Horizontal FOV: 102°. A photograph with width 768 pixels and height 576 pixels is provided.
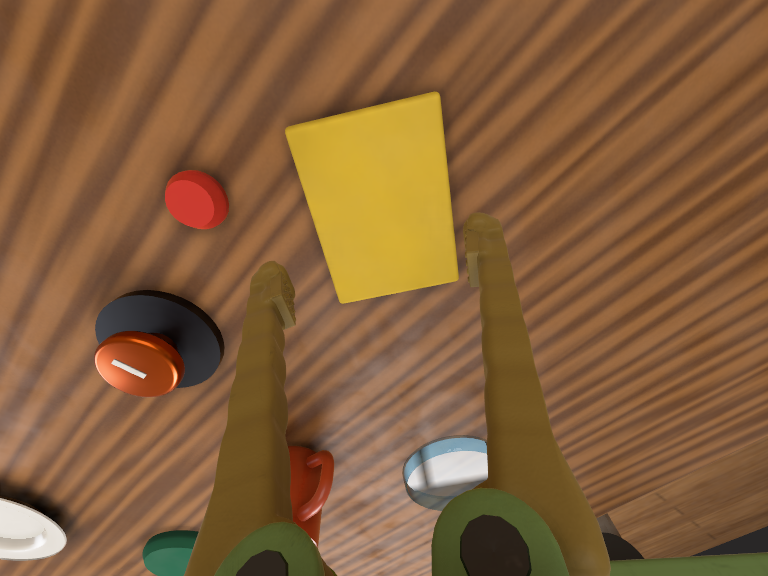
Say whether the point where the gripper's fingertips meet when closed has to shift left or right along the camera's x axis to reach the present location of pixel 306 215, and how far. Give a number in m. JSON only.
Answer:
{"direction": "left", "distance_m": 0.047}

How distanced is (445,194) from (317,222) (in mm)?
83

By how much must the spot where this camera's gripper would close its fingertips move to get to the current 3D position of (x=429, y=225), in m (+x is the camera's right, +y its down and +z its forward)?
(0.035, -0.024, 0.031)

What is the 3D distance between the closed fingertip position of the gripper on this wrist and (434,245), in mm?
56

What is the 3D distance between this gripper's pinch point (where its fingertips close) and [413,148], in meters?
0.069

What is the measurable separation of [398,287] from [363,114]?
0.366 feet

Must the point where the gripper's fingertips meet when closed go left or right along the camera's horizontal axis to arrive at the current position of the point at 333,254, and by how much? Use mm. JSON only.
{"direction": "left", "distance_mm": 30}

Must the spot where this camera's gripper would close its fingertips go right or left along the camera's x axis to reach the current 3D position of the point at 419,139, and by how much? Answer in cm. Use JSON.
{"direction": "right", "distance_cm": 2.5}

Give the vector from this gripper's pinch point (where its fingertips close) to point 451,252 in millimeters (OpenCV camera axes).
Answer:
(51, -7, 41)

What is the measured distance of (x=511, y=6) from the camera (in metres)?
0.159

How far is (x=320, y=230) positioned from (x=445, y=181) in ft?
0.279

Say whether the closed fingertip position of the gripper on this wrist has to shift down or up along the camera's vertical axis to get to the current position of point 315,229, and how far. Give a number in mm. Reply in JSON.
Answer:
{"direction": "up", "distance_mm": 23}

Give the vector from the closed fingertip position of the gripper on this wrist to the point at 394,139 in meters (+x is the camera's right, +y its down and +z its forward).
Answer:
(0.011, -0.069, 0.006)

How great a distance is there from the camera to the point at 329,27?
0.526 ft

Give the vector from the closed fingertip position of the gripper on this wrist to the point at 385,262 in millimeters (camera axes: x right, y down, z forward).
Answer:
(6, -1, 42)

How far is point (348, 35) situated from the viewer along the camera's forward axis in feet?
0.532

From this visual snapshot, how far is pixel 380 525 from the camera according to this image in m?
0.394

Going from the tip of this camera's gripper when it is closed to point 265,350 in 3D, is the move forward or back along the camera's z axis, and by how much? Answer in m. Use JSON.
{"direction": "back", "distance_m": 0.068}

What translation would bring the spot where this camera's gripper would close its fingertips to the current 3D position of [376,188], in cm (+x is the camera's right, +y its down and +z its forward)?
(0.0, -4.4, 1.9)

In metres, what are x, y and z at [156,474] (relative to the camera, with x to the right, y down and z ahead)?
(-0.241, 0.198, 0.328)
